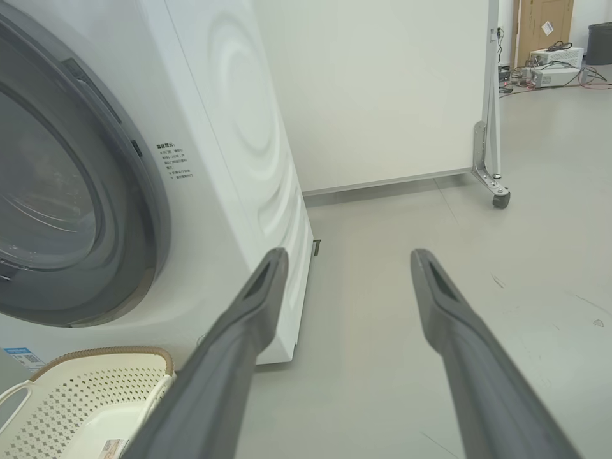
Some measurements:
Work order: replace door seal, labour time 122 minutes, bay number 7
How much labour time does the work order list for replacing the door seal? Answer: The work order lists 122 minutes of labour time.
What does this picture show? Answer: It shows a white front-loading washing machine with a plastic basket in front of it, seen past two grey gripper fingers.
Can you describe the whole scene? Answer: A white washing machine with a dark round door stands on the left of a room with a smooth grey floor, with a cream perforated basket at its base. Behind it is a large white board on a wheeled metal stand, and some equipment with tangled cables sits on the floor in the far right background. Two grey gripper fingers reach in from the bottom of the view.
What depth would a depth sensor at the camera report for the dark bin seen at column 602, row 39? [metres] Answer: 2.358
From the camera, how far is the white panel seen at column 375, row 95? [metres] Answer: 0.990
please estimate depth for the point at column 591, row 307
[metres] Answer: 0.580
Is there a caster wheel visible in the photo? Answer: Yes, there is a dark caster wheel at the foot of a metal stand.
